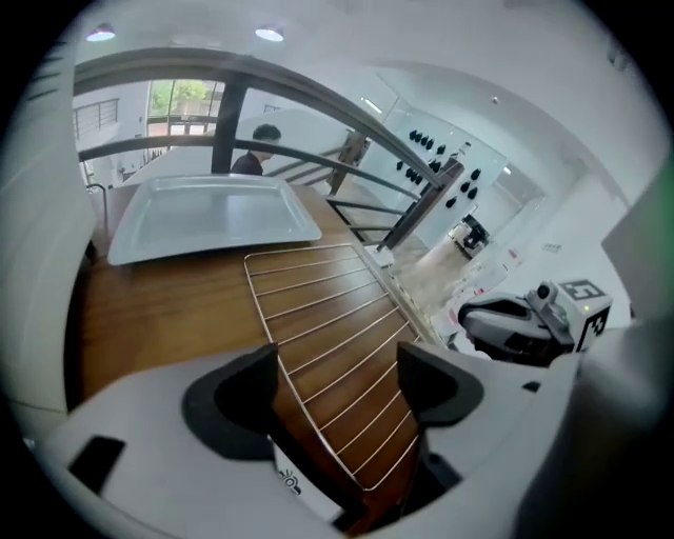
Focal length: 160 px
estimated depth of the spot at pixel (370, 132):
502 mm
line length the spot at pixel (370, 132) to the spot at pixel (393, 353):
721 mm
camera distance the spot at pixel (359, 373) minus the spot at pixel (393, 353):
-38 mm
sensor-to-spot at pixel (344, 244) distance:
319 mm
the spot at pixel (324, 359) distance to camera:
160 mm
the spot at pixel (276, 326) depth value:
160 mm
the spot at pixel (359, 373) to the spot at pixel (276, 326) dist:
111 mm
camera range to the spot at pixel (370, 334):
209 mm
